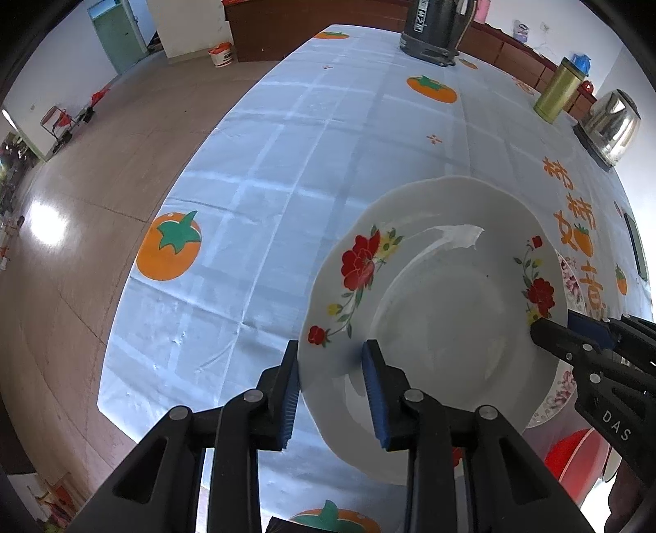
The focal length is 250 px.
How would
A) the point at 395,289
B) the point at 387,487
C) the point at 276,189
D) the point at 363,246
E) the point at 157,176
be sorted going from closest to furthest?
the point at 363,246
the point at 395,289
the point at 387,487
the point at 276,189
the point at 157,176

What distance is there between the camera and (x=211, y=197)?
23.6cm

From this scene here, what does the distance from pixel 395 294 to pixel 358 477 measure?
0.16 metres

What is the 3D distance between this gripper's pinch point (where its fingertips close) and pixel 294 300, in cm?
8.1

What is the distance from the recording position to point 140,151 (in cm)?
137.4

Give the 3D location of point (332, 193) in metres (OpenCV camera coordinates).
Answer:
(0.002, -0.086, 0.234)

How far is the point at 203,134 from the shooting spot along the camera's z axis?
1.37 meters

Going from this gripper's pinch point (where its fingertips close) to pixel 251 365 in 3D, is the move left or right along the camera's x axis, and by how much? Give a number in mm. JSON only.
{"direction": "left", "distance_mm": 64}

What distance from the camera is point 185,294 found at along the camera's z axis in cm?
20.6

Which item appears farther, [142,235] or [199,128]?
[199,128]

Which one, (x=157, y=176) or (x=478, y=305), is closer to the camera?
(x=478, y=305)

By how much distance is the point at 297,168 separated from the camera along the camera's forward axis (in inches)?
9.60

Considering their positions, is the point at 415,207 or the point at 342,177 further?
the point at 342,177

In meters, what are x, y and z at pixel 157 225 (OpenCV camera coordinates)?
(-0.193, -0.064, 0.228)

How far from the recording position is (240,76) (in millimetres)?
1638

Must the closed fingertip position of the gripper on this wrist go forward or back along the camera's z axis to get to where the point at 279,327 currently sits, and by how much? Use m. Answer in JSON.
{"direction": "forward", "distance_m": 0.067}

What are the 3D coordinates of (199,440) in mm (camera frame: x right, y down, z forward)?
(-43, 51, 62)

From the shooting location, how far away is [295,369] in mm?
97

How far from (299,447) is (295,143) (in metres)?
0.30

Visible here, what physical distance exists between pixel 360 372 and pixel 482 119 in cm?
41.6

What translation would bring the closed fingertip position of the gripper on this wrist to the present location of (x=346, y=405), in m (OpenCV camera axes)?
(0.008, 0.023, -0.022)

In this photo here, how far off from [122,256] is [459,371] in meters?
1.64

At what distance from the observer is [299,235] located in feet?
0.72

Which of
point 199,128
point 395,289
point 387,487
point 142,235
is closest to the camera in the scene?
point 395,289

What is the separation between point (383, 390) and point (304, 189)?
0.21 metres

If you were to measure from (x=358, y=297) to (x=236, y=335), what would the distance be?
12.7cm

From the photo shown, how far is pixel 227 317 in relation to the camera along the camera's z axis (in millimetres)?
200
